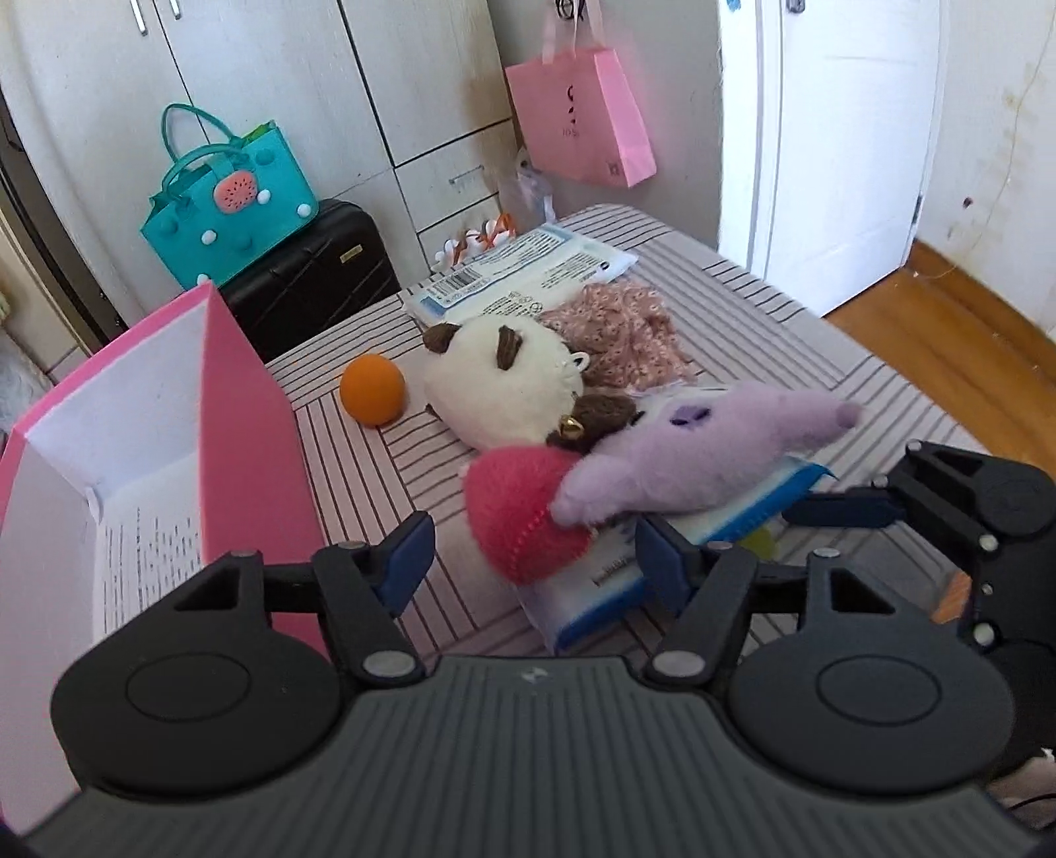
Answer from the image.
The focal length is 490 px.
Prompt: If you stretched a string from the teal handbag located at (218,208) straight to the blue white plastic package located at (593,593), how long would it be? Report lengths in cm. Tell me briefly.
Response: Approximately 84.7 cm.

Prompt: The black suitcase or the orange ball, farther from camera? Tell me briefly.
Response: the black suitcase

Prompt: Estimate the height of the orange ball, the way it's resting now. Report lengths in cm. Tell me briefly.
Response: It's 3.6 cm tall.

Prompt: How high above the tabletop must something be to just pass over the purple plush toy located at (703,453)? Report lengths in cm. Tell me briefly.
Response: Its top is 8.7 cm up.

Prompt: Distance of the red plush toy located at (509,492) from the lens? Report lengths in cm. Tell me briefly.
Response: 17.2 cm from the camera.

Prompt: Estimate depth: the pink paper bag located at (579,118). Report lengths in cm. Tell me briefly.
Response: About 80.7 cm from the camera.

